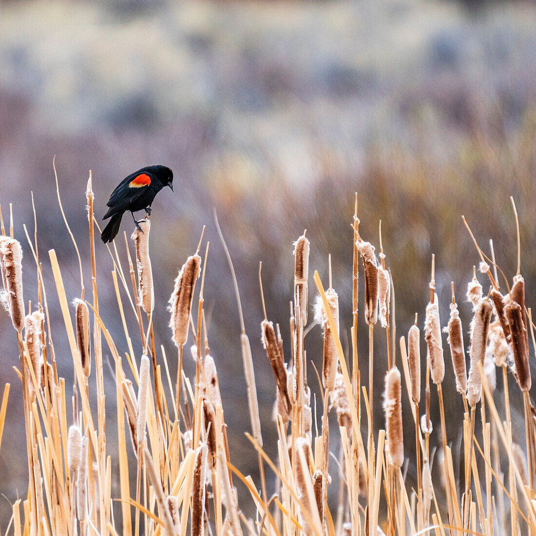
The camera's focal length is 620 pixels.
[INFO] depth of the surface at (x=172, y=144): 1.53 m
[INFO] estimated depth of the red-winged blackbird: 1.25 m
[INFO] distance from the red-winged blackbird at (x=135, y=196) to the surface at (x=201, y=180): 0.32 m
